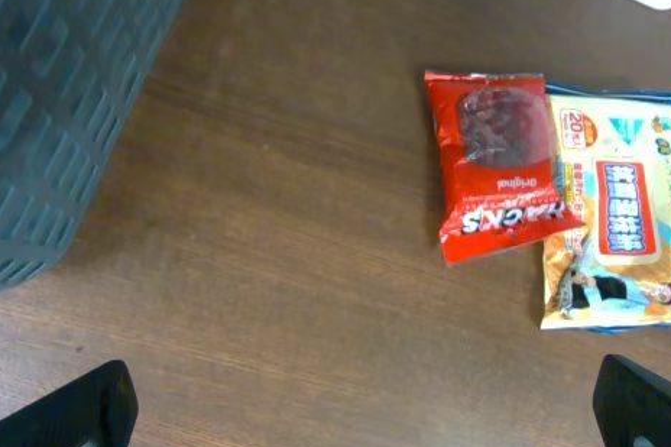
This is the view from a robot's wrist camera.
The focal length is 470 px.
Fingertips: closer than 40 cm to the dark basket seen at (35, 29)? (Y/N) Y
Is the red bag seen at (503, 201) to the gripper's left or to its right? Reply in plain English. Measured against the claw, the red bag lies right.
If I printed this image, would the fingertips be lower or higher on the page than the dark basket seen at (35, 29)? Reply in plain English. The fingertips are lower in the image.
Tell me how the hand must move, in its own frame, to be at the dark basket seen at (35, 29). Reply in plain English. It's 13.2 cm left, 5.8 cm up and 12.9 cm forward.
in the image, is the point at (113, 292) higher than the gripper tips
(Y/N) Y.
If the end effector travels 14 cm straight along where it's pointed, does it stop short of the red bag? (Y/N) Y
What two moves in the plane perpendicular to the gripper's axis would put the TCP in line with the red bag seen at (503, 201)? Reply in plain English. The sideways and vertical offset from the gripper's axis to the red bag seen at (503, 201) is 10.8 cm right and 8.0 cm down.
